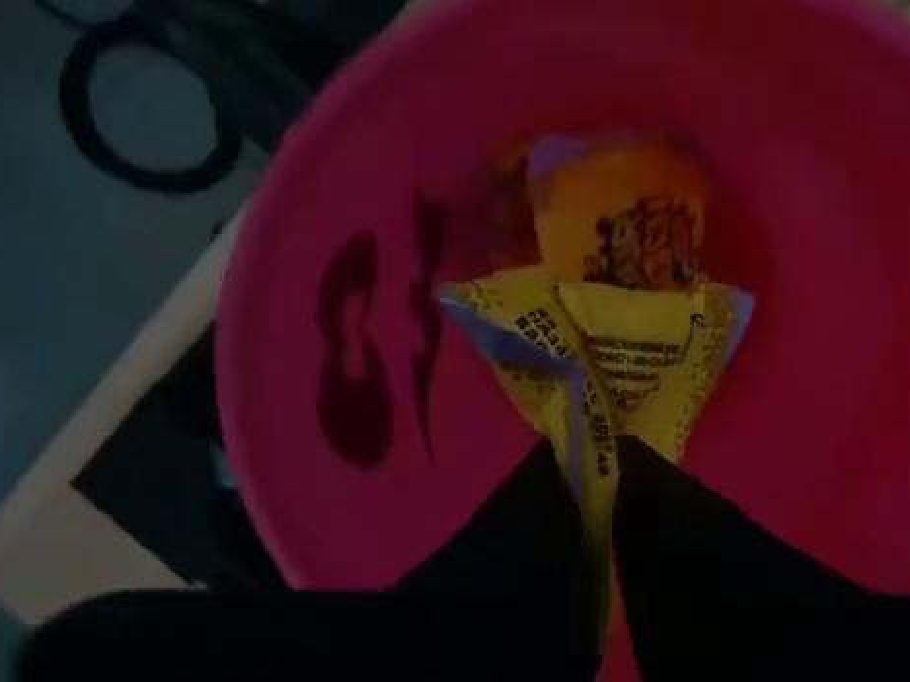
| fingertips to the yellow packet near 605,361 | 2.0 centimeters |
